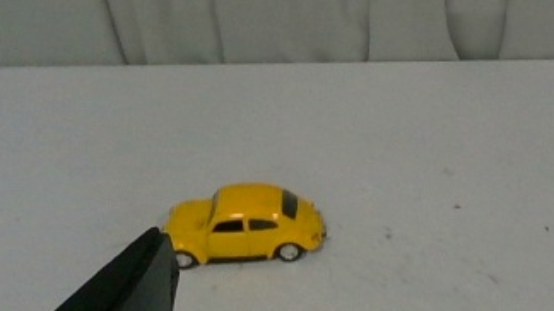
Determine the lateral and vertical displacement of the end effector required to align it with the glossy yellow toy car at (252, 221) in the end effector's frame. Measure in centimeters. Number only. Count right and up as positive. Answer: -7.4, -20.0
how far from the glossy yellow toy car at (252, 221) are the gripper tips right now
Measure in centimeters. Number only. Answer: 31.0
